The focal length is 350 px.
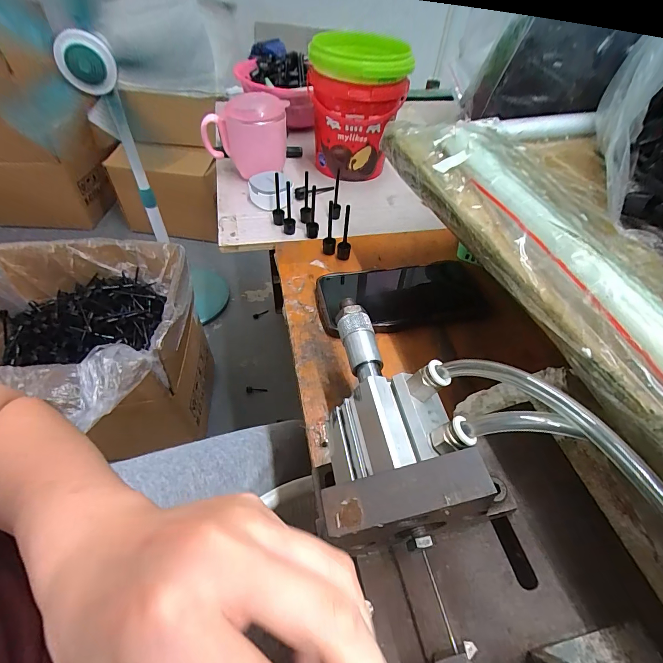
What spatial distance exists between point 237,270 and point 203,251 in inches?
6.85

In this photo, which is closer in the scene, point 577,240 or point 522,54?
point 577,240

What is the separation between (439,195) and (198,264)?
53.53 inches

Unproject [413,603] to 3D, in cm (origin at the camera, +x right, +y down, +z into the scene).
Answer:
(4.2, 13.8, 18.0)

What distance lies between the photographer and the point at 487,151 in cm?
25.5

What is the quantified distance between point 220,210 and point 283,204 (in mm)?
82

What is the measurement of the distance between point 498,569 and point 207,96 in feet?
4.438

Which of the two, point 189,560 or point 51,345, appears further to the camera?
point 51,345

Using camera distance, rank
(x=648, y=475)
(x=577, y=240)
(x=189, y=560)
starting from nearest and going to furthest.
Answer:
(x=189, y=560) < (x=648, y=475) < (x=577, y=240)

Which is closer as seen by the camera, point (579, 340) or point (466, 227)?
point (579, 340)

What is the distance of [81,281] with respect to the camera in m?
0.883

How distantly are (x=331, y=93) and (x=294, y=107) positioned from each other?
14.3 cm

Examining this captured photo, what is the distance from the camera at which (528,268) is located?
0.190 meters

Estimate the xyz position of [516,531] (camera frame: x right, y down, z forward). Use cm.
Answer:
(9.8, 10.6, 18.8)

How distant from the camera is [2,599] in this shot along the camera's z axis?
24.0cm

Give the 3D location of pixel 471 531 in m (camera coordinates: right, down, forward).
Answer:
(0.075, 0.108, 0.191)

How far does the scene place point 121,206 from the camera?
1.504 m

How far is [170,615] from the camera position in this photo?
9.8cm

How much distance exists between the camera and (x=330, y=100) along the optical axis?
440 mm

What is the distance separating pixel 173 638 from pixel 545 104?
0.487 metres

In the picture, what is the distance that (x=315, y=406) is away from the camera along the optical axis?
0.928 feet

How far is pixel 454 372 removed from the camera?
17.4 centimetres

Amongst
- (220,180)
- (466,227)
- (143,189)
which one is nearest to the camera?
(466,227)
